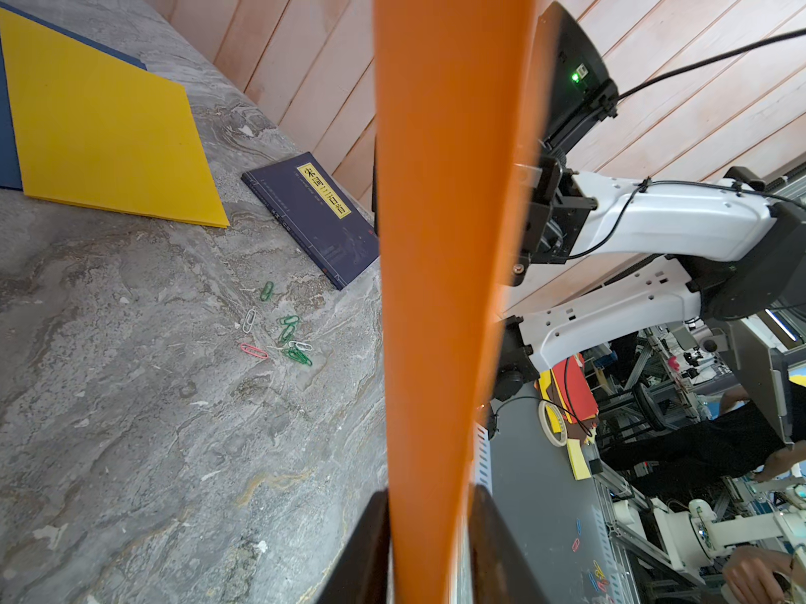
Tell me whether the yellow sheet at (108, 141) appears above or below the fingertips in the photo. Above.
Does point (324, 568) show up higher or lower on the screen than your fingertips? Lower.
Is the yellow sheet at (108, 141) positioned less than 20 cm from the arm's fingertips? No.
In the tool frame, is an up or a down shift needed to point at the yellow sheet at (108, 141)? Up.
